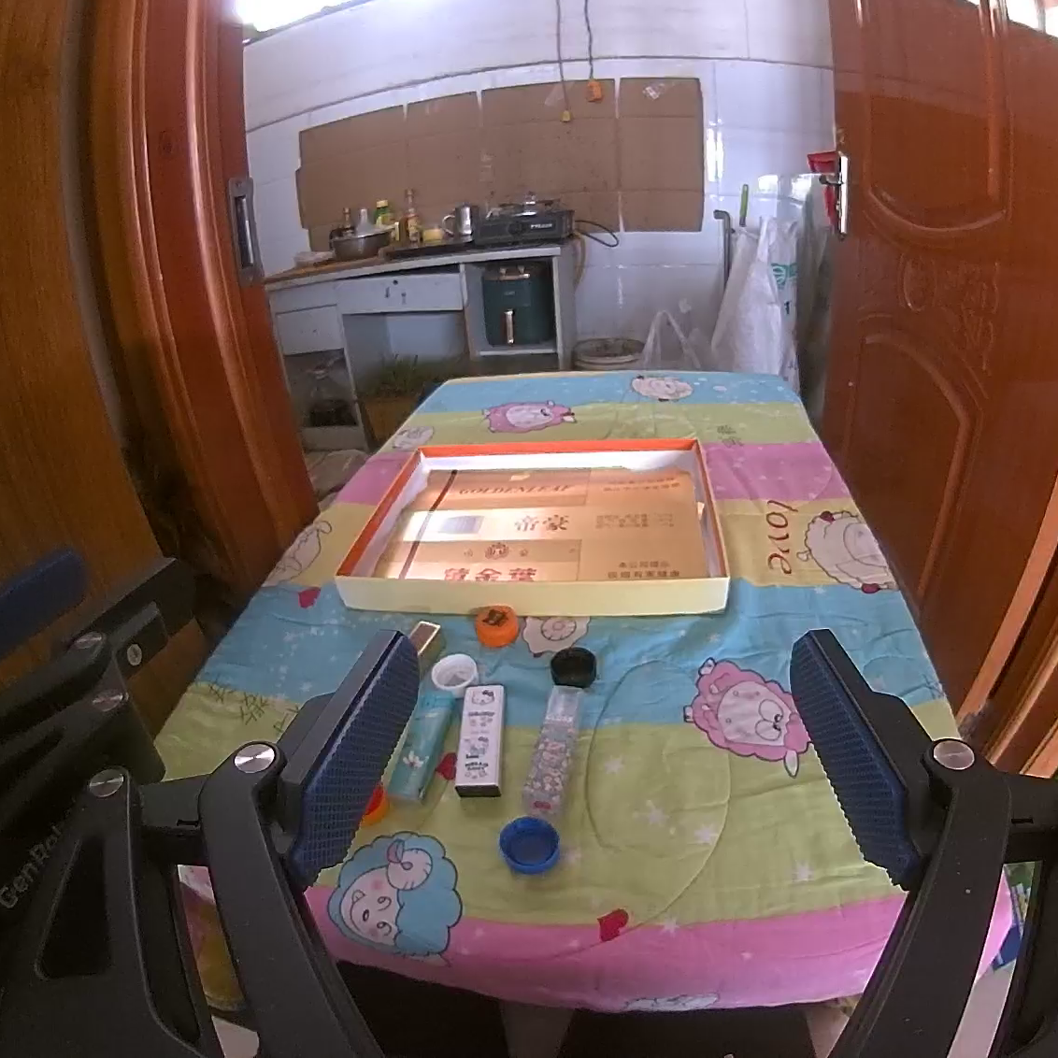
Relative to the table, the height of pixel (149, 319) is 25.0cm.
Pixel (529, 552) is 0.0cm above the table.
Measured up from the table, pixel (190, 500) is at 9.3cm.
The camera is 28.9cm above the table.
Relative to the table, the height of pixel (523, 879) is 0.0cm.
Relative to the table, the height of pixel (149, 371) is 20.8cm.
